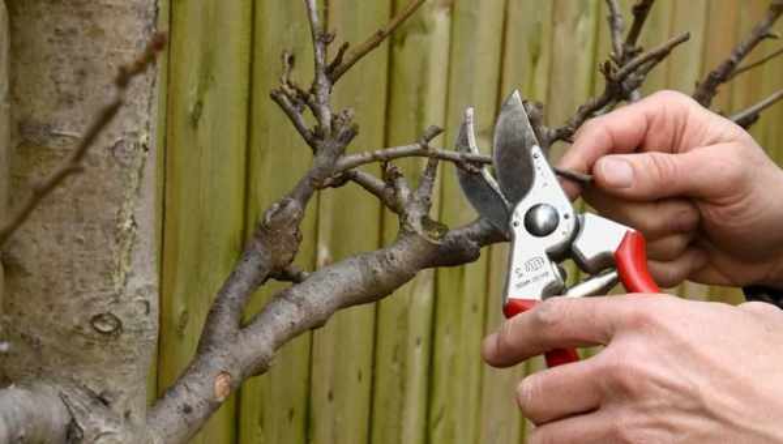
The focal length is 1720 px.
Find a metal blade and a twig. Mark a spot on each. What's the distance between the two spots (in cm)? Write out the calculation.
Metal blade: pixel (480, 180), depth ≈ 92.3 cm
Twig: pixel (435, 154), depth ≈ 87.7 cm
Difference in the image plane ≈ 2.8 cm
Depth difference = 92.3 − 87.7 = 4.6 cm
Total distance = √(difference in the image plane² + depth difference²) = √(2.8² + 4.6²) = 5.4 cm
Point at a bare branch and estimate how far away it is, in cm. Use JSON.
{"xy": [619, 85], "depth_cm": 99.5}
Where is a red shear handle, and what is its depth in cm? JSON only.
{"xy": [548, 355], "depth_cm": 85.9}
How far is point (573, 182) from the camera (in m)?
0.959
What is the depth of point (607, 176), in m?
0.929
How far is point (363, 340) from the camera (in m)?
1.289
